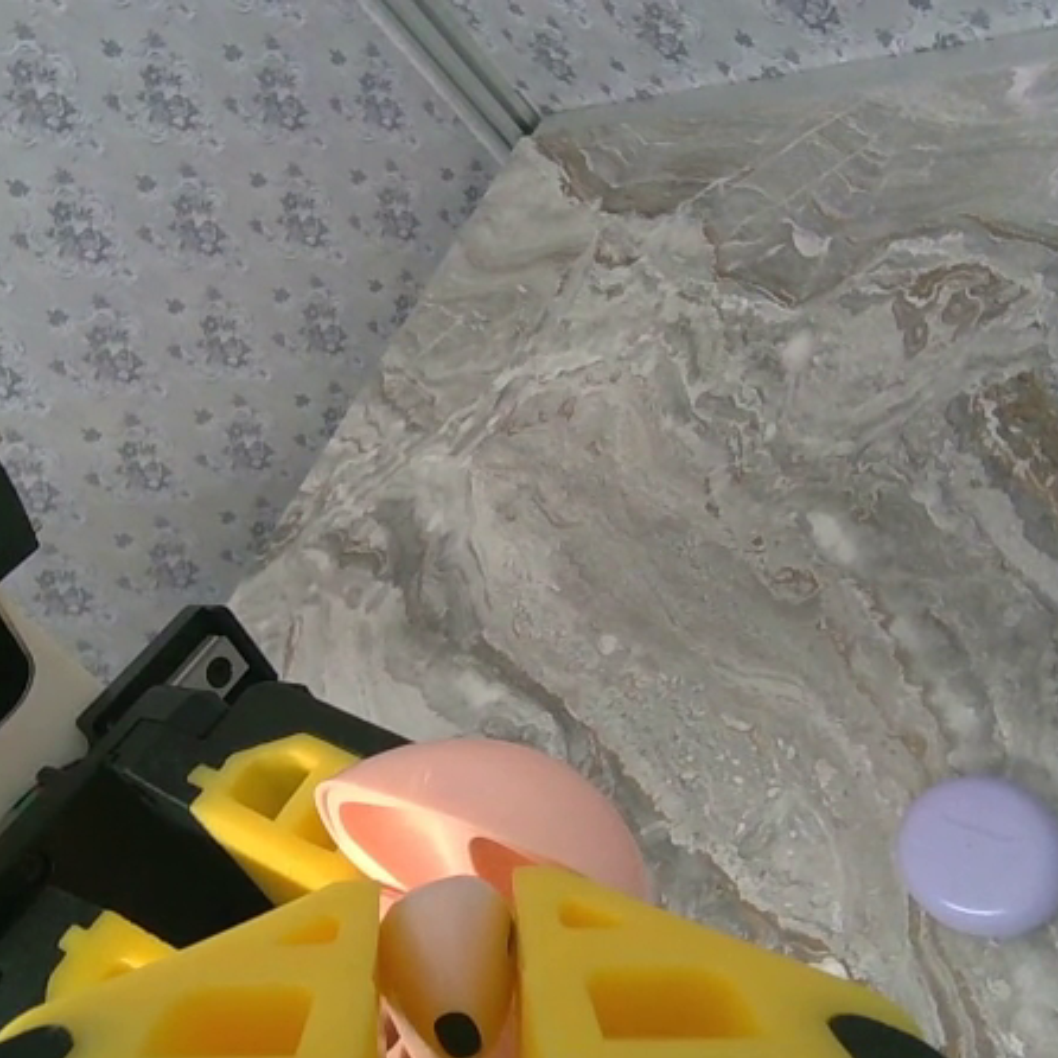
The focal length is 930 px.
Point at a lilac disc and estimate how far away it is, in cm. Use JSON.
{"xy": [985, 855], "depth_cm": 28.3}
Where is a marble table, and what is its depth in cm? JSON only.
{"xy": [814, 428], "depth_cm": 42.6}
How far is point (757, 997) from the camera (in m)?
0.067
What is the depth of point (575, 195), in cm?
65.7
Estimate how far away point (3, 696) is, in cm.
13.6
